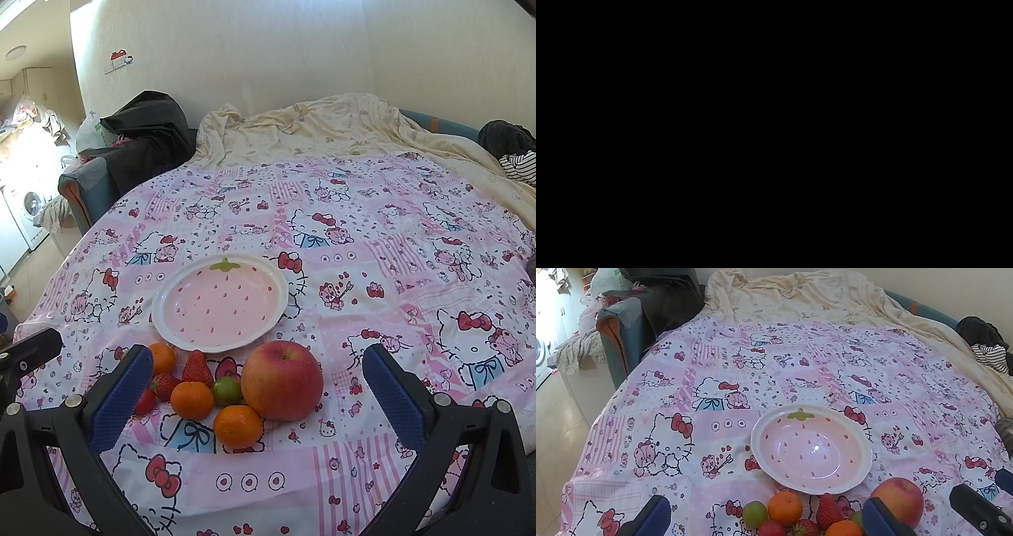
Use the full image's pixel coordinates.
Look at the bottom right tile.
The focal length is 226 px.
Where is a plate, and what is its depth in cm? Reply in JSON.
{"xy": [811, 451], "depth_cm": 37.2}
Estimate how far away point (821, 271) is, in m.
1.279
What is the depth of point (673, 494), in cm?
26.7
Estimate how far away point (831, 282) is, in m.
1.254
